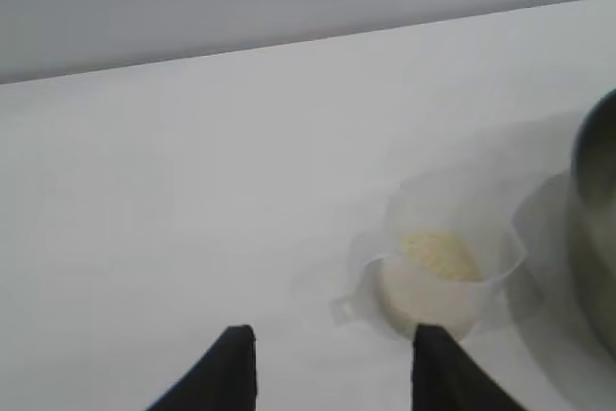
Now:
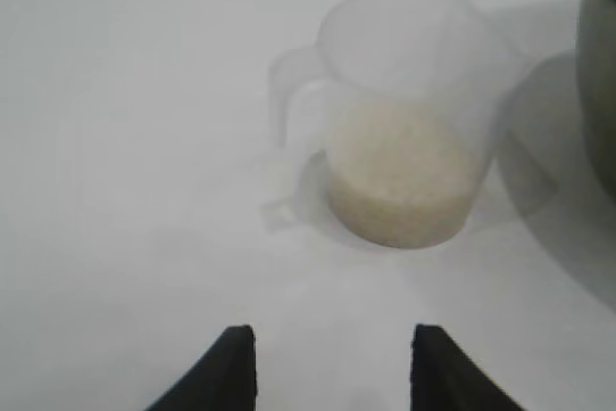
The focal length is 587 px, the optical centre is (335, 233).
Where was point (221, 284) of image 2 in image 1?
[302, 364]
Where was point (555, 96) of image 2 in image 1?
[552, 214]
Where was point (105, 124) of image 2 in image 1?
[215, 222]
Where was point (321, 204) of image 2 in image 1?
[371, 303]
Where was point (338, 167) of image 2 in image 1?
[388, 292]
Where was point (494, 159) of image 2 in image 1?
[500, 271]
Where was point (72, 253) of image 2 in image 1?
[201, 333]
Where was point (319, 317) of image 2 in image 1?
[369, 394]
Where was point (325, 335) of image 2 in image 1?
[372, 408]
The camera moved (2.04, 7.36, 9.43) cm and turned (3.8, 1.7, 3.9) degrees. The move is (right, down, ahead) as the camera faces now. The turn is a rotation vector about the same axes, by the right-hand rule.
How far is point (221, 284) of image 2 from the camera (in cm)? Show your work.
In image 1: (302, 364)
Lens distortion: small
With the camera's turn undone = (302, 364) rotated by (-3.8, -1.7, -3.9) degrees = (294, 408)
Parallax in y = 408 - 284 = 124 px
Pixels from centre = 408 - 233 = 175 px
Depth = (focal length * move down - pixels from centre * move ahead) / parallax = (587 * 7.36 - 175 * 9.43) / 124 = (4320.32 - 1650.25) / 124 = 2670.07 / 124 = 21.5 cm
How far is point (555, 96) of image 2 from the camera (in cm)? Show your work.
In image 1: (552, 214)
Lens distortion: small
With the camera's turn undone = (552, 214) rotated by (-3.8, -1.7, -3.9) degrees = (532, 239)
Parallax in y = 239 - 96 = 143 px
Pixels from centre = 239 - 233 = 6 px
Depth = (focal length * move down - pixels from centre * move ahead) / parallax = (587 * 7.36 - 6 * 9.43) / 143 = (4320.32 - 56.58) / 143 = 4263.74 / 143 = 29.8 cm
